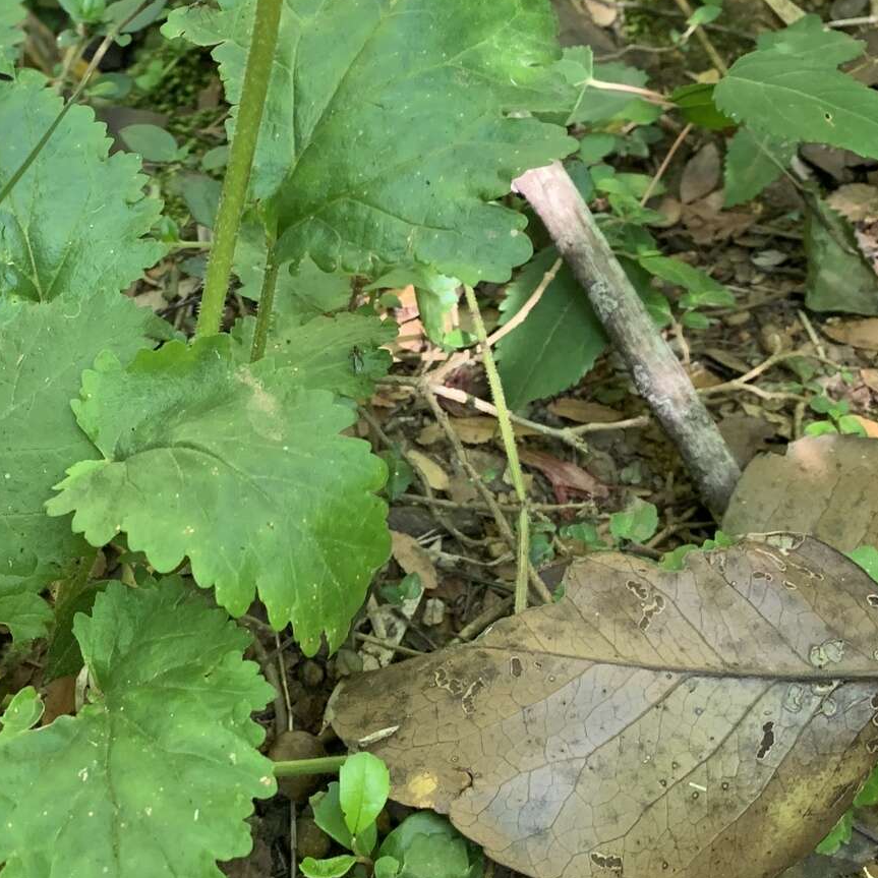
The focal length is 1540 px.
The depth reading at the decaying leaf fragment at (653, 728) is 28.5 centimetres.
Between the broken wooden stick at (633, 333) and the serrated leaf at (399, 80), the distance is 9.8 centimetres.
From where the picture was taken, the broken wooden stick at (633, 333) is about 36.4 centimetres away.
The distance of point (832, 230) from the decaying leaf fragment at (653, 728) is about 17.0 centimetres.
